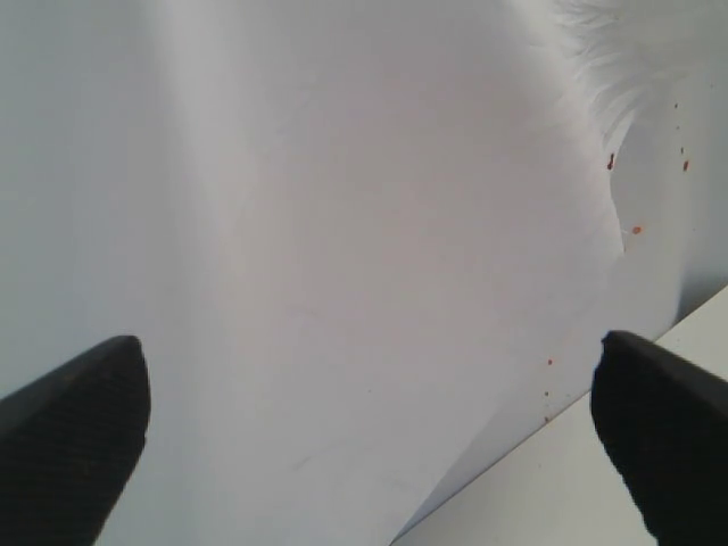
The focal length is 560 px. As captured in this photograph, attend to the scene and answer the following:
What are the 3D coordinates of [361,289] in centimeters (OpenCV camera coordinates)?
(-0.1, 2.9, 38.3)

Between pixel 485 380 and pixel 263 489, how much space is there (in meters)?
0.179

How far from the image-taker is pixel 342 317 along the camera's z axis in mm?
386

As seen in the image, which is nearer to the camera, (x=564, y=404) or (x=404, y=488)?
(x=404, y=488)

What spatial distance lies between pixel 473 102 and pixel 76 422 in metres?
0.329

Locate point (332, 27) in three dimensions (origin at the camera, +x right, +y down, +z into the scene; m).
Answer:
(-0.018, -0.132, 0.339)

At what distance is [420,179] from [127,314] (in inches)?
8.09

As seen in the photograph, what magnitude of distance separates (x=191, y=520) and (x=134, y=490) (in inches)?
1.78

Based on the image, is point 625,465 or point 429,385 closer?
point 625,465

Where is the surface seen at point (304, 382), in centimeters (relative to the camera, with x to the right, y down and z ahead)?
(-4.0, 9.5, 39.3)

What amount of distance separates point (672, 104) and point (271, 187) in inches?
13.41

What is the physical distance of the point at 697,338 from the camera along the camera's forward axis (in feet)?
1.740

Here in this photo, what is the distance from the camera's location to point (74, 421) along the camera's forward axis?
0.085m

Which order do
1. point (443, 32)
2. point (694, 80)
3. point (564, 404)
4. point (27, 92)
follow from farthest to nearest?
point (564, 404), point (694, 80), point (443, 32), point (27, 92)

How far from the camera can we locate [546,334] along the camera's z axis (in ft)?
1.360

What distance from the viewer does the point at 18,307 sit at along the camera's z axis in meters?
0.338

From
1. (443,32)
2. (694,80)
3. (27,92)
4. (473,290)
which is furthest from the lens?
(694,80)

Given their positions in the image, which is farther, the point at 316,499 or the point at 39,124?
the point at 316,499

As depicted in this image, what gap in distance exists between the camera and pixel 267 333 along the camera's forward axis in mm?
378

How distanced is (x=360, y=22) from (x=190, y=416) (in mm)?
279

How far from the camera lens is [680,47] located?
0.444 meters

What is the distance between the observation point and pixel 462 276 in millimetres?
393

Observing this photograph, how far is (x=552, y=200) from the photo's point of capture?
0.392m
